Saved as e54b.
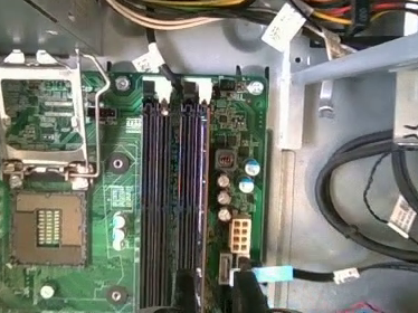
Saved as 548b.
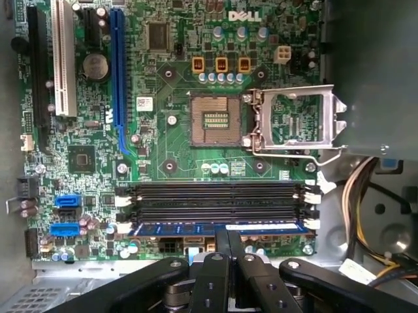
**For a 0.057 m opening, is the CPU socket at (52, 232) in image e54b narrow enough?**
Yes

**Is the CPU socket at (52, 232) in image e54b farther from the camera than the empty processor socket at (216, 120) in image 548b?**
Yes

